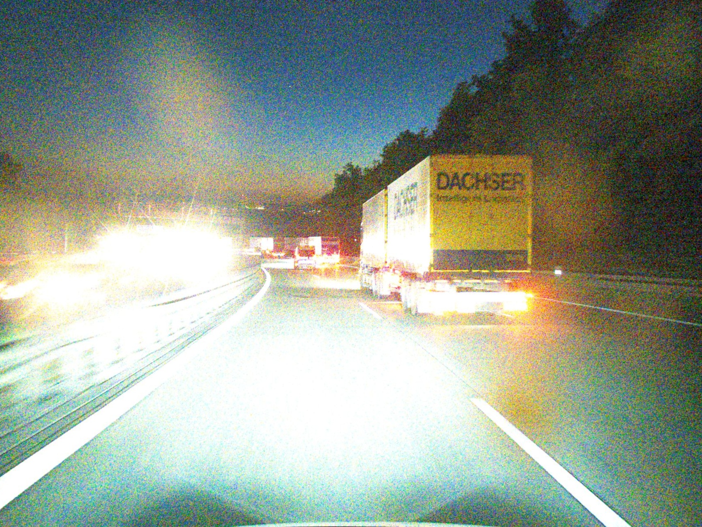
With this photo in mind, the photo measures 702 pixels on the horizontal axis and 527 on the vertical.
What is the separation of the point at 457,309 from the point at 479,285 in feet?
3.29

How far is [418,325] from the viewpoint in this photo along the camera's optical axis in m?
16.9

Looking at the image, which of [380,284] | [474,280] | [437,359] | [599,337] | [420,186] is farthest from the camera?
[380,284]

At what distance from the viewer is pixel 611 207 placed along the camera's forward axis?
40.2 metres

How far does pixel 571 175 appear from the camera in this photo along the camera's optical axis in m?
45.7

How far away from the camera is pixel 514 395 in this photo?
8.19 m

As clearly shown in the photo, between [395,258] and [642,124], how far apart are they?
24.8 meters

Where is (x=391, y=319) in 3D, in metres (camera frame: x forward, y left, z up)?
(18.79, -1.06, -1.41)

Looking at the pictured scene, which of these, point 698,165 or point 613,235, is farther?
point 613,235

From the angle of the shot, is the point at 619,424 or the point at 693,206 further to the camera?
the point at 693,206

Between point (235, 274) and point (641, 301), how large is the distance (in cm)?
1502

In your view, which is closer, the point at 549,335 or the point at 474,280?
the point at 549,335

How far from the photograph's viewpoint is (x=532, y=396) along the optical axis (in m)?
8.14

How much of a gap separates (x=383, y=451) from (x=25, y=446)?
9.48 ft

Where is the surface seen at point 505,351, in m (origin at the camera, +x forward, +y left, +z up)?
(12.09, -2.62, -1.43)

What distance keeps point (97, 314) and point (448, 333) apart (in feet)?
27.0

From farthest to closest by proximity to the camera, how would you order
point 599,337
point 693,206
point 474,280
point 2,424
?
point 693,206 > point 474,280 > point 599,337 > point 2,424

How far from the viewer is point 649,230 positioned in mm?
33175

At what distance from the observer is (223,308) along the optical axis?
2262cm

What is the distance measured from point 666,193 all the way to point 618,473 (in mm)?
30660

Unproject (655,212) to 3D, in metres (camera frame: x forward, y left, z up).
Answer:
(32.81, -13.95, 2.24)

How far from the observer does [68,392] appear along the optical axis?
8116 mm

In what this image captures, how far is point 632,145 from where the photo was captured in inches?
1645
